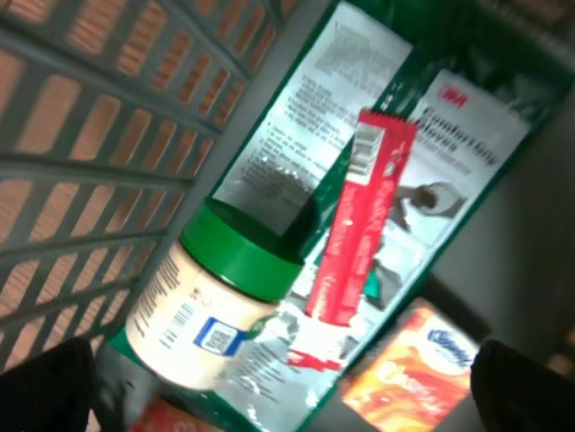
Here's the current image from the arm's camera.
[request] How distant is the jar from the gripper fingertips? Tell me briefly.
[reply] 0.095 m away.
